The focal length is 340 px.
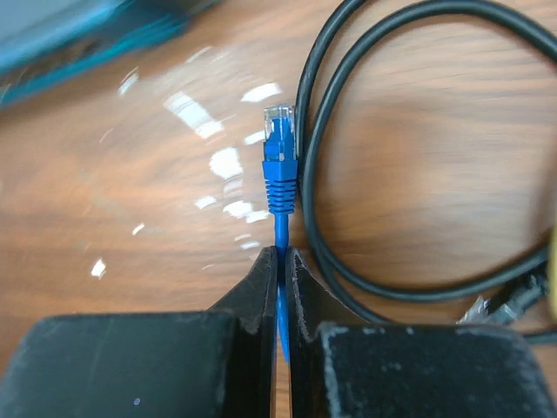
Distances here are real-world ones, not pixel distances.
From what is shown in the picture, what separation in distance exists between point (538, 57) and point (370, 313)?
113 mm

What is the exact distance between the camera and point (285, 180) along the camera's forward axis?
13.6cm

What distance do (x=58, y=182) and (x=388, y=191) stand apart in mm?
174

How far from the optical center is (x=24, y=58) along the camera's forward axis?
0.119 metres

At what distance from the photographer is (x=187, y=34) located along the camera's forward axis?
0.469 feet

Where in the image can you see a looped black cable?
(305, 174)

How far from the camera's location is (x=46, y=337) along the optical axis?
3.3cm

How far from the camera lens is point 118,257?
0.191 metres

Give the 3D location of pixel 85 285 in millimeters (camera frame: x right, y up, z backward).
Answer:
(-120, -43, -205)

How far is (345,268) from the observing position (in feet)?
0.489

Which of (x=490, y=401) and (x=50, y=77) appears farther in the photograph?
(x=50, y=77)

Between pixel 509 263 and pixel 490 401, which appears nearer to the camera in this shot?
pixel 490 401

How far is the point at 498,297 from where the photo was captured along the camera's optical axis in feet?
0.455

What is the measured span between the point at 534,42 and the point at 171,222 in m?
0.164

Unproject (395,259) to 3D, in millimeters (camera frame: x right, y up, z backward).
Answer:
(47, -19, -147)

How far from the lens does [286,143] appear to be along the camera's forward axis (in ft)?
0.434

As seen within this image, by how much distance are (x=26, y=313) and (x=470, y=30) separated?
294 millimetres
